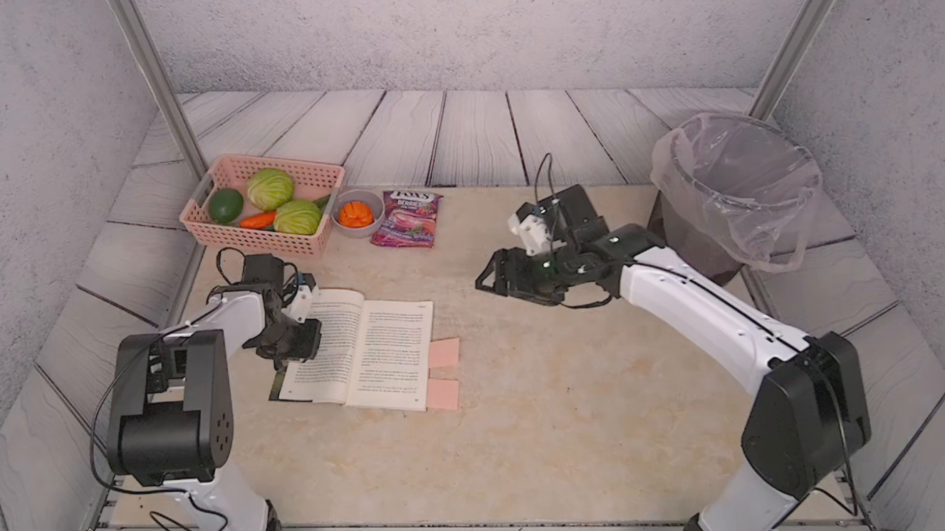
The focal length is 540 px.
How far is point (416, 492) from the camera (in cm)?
81.7
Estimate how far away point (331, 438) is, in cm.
87.4
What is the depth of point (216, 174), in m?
1.184
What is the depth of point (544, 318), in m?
1.019
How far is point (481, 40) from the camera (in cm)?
99.8
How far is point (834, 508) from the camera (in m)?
0.808
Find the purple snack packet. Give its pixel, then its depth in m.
(406, 219), 1.148 m
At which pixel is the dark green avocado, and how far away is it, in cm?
(225, 203), 115.8 cm
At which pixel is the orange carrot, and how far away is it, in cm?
(262, 220), 113.1 cm
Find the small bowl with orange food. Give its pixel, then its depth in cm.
(355, 212), 110.2 cm
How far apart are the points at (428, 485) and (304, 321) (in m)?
0.321
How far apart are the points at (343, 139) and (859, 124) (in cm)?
93.0
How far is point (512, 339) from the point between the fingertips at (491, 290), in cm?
18.9
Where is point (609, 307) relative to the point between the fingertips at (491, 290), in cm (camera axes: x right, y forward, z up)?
13.7, -14.7, -0.4
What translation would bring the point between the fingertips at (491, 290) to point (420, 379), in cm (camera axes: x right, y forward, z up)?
-11.4, 7.8, -16.1
